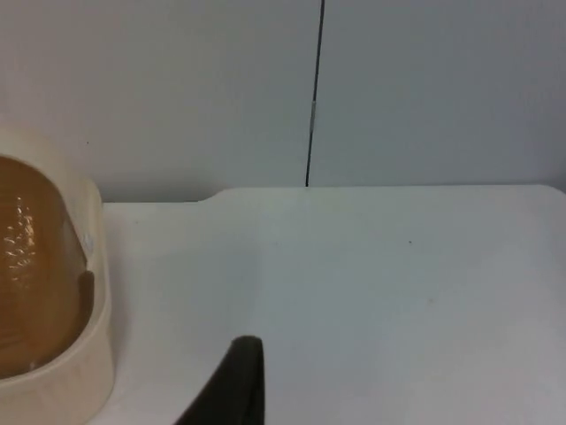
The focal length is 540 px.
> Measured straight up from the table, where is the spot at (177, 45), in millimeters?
approx. 225 millimetres
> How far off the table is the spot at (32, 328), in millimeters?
approx. 150 millimetres
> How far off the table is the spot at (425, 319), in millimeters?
approx. 0 millimetres
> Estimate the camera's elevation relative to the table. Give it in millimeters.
approx. 504 millimetres
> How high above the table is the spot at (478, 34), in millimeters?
approx. 240 millimetres
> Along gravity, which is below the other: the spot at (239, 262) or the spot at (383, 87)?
the spot at (239, 262)
